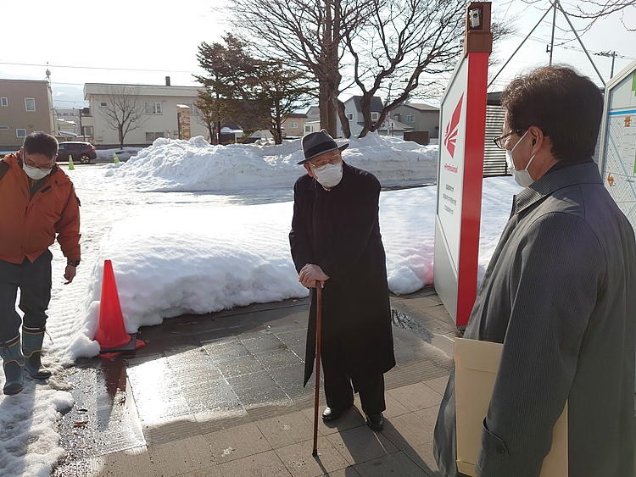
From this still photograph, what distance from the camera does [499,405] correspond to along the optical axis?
139 centimetres

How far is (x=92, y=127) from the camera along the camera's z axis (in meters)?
59.0

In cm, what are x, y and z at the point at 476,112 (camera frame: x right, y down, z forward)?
(141, -113, 449)

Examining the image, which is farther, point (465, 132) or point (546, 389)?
point (465, 132)

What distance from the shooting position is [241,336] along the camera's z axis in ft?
16.3

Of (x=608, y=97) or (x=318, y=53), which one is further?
(x=318, y=53)

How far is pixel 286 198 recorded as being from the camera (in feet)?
53.1

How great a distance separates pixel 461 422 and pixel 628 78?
281 cm

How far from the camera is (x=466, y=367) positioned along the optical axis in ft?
5.08

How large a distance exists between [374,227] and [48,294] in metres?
2.68

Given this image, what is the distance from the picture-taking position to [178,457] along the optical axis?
304cm

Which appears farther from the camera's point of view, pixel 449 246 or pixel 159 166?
pixel 159 166

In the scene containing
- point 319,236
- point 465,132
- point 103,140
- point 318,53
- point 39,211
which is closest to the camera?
point 319,236

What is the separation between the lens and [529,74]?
150cm

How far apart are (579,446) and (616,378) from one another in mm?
225

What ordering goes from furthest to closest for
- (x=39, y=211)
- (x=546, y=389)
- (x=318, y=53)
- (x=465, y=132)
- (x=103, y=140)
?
(x=103, y=140) → (x=318, y=53) → (x=465, y=132) → (x=39, y=211) → (x=546, y=389)

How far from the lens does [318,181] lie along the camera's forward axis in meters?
3.24

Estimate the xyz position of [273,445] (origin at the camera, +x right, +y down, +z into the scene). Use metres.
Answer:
(-0.28, 1.30, 3.17)

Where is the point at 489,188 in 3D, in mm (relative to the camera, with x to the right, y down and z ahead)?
(3432, -1000, 10062)

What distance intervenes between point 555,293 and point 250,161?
20.5m

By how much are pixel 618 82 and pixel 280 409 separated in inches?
128

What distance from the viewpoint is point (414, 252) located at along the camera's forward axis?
700 centimetres

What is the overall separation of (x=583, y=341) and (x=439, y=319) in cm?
408
